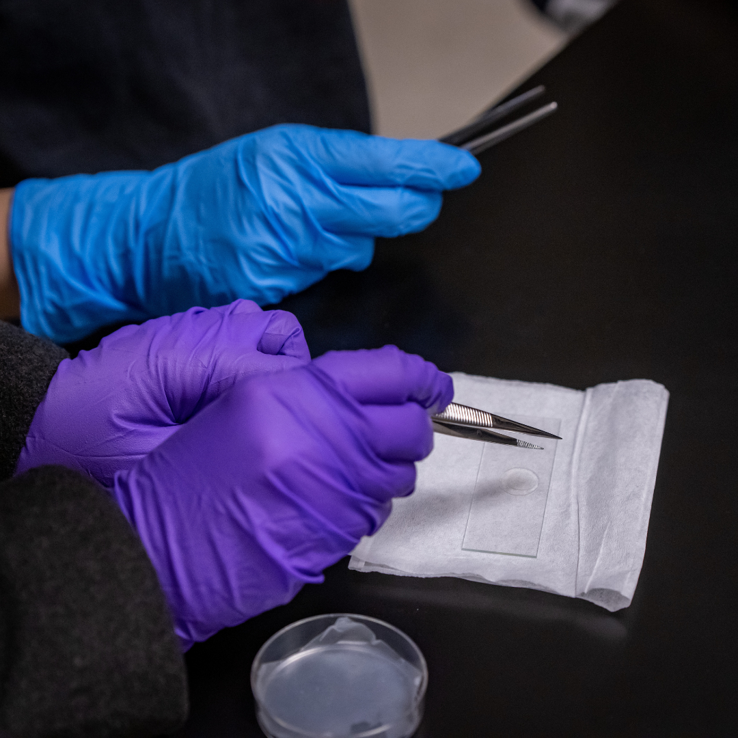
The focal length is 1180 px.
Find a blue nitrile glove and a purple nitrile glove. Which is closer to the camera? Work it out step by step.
Blue nitrile glove: pixel (221, 225), depth: about 49.7 cm
Purple nitrile glove: pixel (279, 482), depth: about 34.5 cm
Depths: 34.5 < 49.7
Closer to the camera: purple nitrile glove
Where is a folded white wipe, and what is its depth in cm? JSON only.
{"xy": [535, 495], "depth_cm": 39.1}
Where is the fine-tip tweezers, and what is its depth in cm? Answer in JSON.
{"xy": [483, 426], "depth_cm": 38.0}
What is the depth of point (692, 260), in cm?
47.9
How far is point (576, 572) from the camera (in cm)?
36.6
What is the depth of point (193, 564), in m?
0.35
